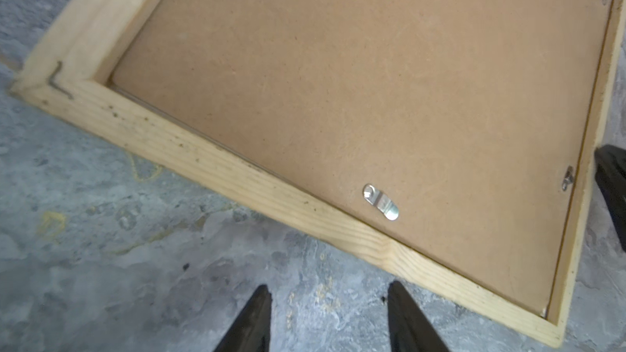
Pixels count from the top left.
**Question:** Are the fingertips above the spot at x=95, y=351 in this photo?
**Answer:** yes

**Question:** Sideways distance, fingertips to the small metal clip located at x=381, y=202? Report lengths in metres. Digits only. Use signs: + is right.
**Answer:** 0.030

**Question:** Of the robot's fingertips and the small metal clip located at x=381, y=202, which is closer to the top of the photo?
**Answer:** the small metal clip located at x=381, y=202

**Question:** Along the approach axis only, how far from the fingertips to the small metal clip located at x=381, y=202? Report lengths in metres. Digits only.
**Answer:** 0.052

